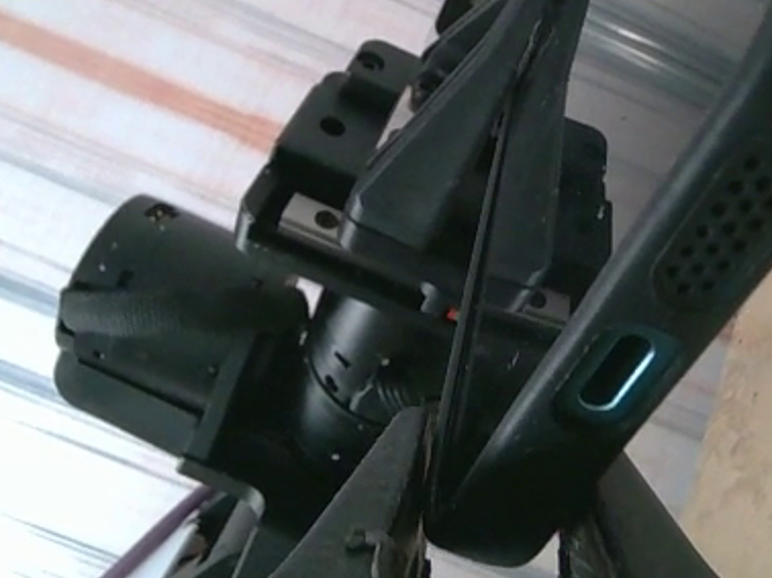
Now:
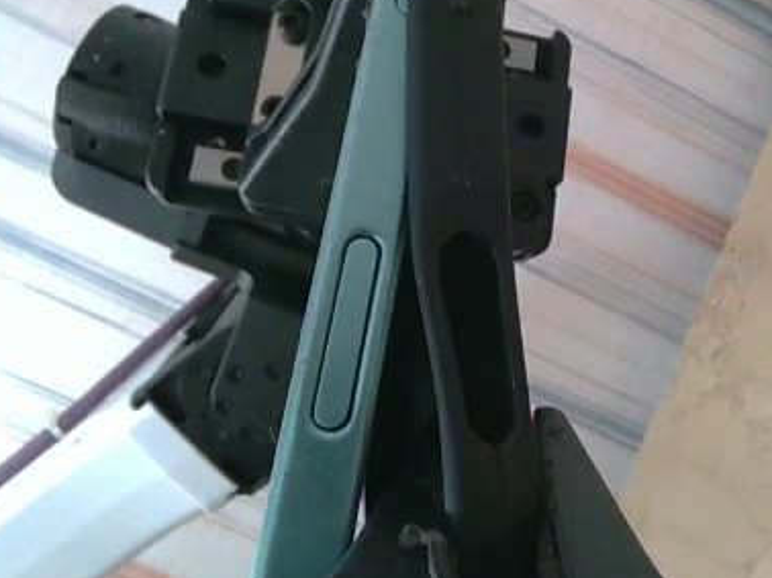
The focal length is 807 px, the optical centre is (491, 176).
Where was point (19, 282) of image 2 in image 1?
[40, 430]
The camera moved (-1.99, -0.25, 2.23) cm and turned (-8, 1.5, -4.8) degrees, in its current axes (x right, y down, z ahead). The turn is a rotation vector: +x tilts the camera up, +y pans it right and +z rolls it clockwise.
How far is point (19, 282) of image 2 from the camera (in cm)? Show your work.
Same point in image 1: (40, 430)
Lens distortion: small
Corrected for the turn = (40, 430) rotated by (8, -1.5, 4.8) degrees = (11, 275)
Disparity in x = 11 - 19 = -8 px, too small to triangulate
Estimated depth ≈ 71.0 cm
